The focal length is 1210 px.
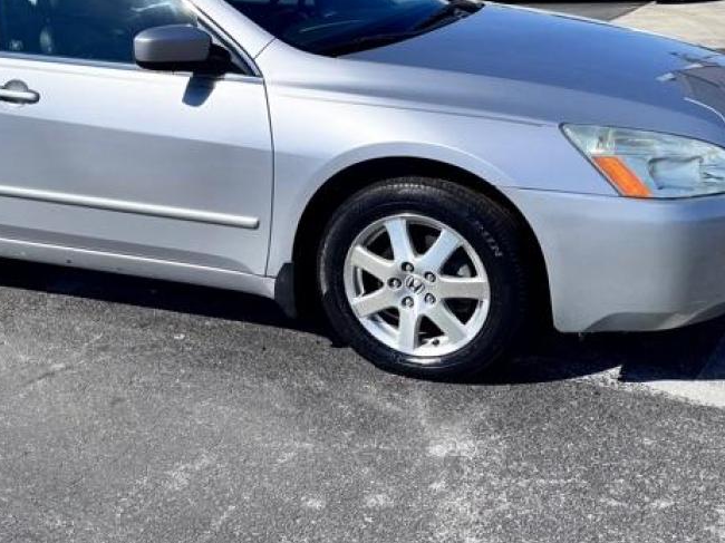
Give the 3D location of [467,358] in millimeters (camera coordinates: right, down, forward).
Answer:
(324, 271, 3935)

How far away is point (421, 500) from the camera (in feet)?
11.1

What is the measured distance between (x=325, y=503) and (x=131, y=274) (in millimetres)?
1420

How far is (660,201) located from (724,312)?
47 centimetres

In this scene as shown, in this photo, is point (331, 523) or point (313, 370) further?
point (313, 370)

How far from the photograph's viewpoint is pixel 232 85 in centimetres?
401

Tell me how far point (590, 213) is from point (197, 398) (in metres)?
1.38

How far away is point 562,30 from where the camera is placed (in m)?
4.68

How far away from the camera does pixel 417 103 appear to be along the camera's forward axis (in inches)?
151

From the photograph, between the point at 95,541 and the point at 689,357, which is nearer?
the point at 95,541

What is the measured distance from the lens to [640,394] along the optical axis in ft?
13.2

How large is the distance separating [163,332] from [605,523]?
6.19 ft

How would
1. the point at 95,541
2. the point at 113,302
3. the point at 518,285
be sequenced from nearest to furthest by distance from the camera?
the point at 95,541, the point at 518,285, the point at 113,302

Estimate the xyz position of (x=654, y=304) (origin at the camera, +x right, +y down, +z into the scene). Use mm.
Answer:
(851, 93, 3762)

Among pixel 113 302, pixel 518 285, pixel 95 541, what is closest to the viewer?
pixel 95 541

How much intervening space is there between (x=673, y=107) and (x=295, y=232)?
124 cm

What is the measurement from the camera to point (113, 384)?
4112 millimetres

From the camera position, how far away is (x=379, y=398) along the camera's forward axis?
398 cm

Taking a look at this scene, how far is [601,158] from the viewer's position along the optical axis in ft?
12.2

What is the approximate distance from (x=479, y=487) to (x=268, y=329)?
1.33 meters

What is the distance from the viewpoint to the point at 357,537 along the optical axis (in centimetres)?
322

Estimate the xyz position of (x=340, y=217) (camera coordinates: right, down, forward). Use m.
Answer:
(-0.07, -0.17, 3.94)

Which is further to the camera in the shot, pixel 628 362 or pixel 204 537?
pixel 628 362
